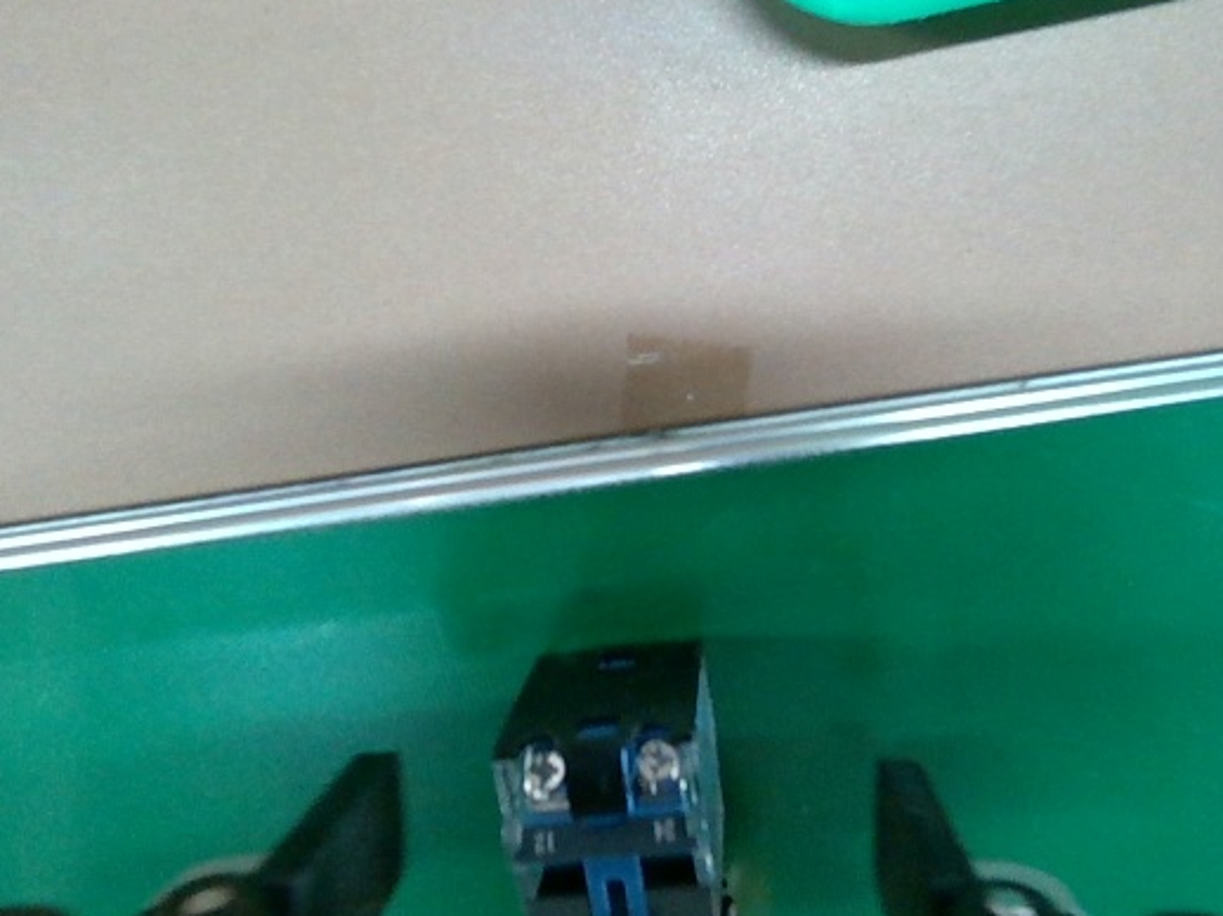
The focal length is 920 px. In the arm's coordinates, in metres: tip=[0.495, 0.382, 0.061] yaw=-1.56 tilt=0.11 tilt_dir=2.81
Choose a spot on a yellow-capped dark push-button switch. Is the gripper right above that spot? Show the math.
Yellow-capped dark push-button switch: pixel (607, 810)
Spot straight below the gripper: (647, 792)
Error right in the image ≈ -0.002 m
Error up in the image ≈ 0.019 m
Image right, in the arm's axes = (cos(yaw), sin(yaw)) = (cos(-1.56), sin(-1.56)) = (0.011, -1.000)
Image up, in the arm's axes = (-sin(yaw), cos(yaw)) = (1.000, 0.011)
Move = error right * image right + error up * image up = -0.002 * (0.011, -1.000) + 0.019 * (1.000, 0.011) = (0.019, 0.002) m
Target = tip + move = (0.495, 0.382) + (0.019, 0.002) = (0.514, 0.384) m
Length of the move = sqrt(0.019^2 + 0.002^2) = 0.019 m
Lined up (within 0.02 m)? 0.019 < 0.02, so yes
